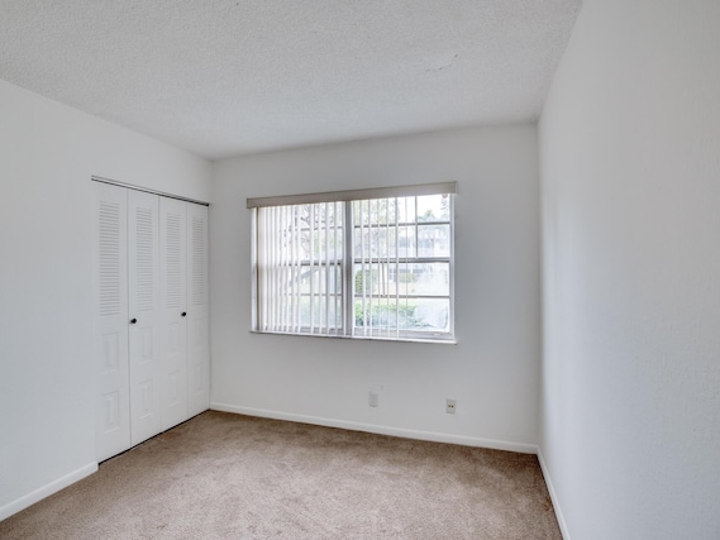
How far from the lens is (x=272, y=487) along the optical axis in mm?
2374

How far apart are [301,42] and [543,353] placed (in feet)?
8.36

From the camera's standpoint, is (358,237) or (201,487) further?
(358,237)

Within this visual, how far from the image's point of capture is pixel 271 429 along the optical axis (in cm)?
327

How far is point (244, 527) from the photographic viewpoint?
1.99 m

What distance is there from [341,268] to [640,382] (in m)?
2.50

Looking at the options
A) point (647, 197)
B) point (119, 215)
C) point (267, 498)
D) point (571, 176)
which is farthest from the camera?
point (119, 215)

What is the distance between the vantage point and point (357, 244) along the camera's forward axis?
10.8 feet

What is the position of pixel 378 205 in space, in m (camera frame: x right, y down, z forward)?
(0.16, -0.57, 3.21)

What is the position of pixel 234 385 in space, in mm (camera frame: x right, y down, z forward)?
(-1297, 1182, 3674)

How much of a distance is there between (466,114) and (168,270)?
2.85 m

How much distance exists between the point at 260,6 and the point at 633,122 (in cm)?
151

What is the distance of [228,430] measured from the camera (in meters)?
3.24

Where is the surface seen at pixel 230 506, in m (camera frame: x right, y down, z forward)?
(-0.79, 1.44, 2.18)

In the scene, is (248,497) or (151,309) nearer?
(248,497)

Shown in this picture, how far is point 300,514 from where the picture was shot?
2.12 m

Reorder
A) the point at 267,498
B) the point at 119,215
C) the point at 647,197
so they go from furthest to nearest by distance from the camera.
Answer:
1. the point at 119,215
2. the point at 267,498
3. the point at 647,197

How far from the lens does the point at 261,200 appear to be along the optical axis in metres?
3.53

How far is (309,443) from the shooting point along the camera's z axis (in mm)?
3001

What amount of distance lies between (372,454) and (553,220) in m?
2.13

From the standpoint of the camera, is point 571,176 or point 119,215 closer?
point 571,176

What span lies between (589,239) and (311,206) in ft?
7.88

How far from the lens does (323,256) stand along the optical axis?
338 cm
